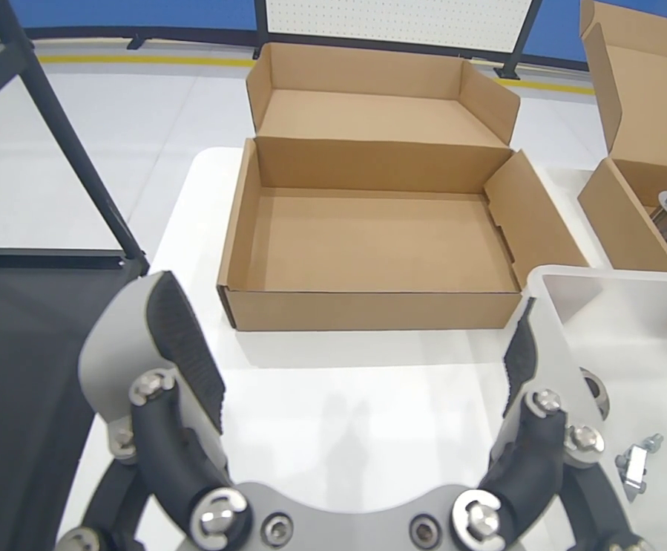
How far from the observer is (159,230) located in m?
1.101

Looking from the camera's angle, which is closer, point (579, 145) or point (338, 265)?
point (338, 265)

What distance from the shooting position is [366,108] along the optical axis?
0.500 metres

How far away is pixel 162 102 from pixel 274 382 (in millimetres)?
1676

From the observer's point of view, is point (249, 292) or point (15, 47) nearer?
point (249, 292)

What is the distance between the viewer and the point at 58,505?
0.374 m

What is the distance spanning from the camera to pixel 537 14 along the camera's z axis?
1.682m

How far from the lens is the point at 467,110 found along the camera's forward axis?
517 mm

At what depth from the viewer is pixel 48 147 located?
52.10 inches

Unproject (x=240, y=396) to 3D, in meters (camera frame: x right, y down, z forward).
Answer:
(-0.077, 0.099, 0.289)

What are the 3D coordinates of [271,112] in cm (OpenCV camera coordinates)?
(-7.9, -20.9, 45.8)

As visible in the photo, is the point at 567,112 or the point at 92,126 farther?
the point at 567,112

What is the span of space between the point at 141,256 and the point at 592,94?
2.623m

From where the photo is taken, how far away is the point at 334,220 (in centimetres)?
41.6

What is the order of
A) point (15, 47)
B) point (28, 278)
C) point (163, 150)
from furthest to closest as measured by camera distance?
1. point (163, 150)
2. point (28, 278)
3. point (15, 47)

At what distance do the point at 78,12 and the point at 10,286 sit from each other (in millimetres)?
1766

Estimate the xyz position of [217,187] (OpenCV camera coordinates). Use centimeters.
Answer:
(-14.4, -10.9, 44.2)

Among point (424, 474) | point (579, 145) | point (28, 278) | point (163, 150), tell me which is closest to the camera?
point (424, 474)

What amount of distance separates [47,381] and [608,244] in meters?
0.737

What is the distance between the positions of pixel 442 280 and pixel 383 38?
185.0cm

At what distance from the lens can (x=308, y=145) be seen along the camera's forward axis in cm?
39.7

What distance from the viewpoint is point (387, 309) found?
304 millimetres

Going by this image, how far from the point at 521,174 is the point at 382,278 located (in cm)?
20.3
